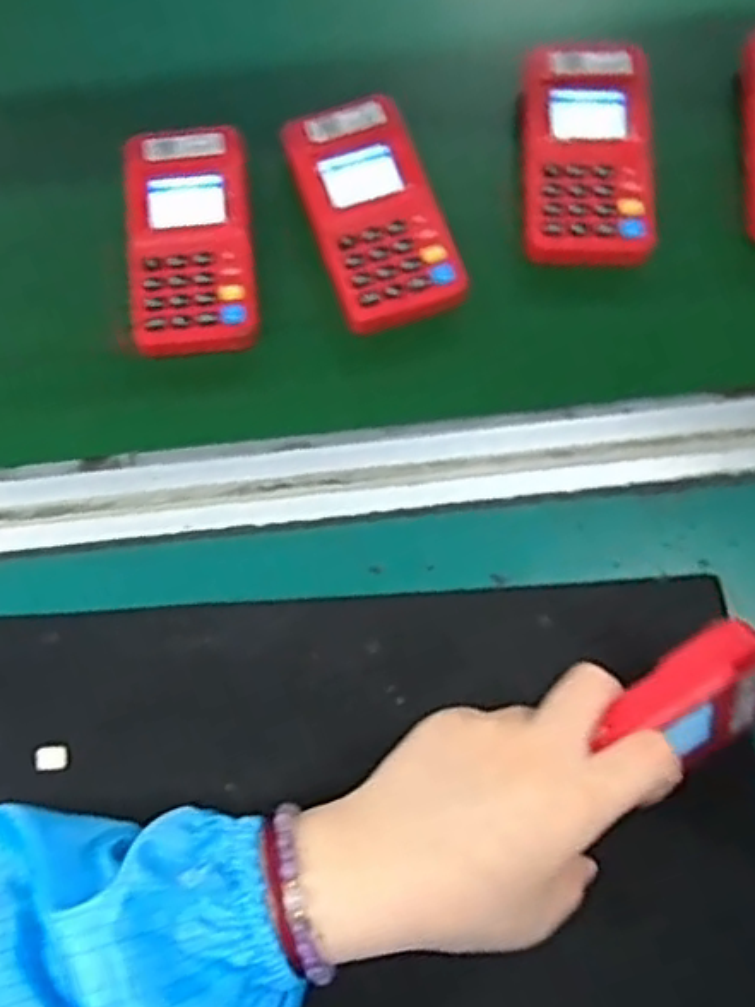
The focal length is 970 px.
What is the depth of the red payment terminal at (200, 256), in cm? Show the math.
Endpoints: (180, 130), (197, 353)
Actual size ≈ 11.6 cm
Apparent size = √((197 - 180)² + (353 - 130)²) = 224 px
Distance from the camera = focal length × actual size / apparent size = 970 × 11.6 / 224 = 50.2 cm
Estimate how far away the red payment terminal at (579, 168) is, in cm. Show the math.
Endpoints: (582, 43), (591, 266)
Actual size ≈ 11.7 cm
Apparent size = √((591 - 582)² + (266 - 43)²) = 223 px
Distance from the camera = focal length × actual size / apparent size = 970 × 11.7 / 223 = 50.9 cm
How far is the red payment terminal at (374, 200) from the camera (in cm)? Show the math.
Endpoints: (335, 107), (415, 321)
Actual size ≈ 11.8 cm
Apparent size = √((415 - 335)² + (321 - 107)²) = 228 px
Distance from the camera = focal length × actual size / apparent size = 970 × 11.8 / 228 = 50.2 cm
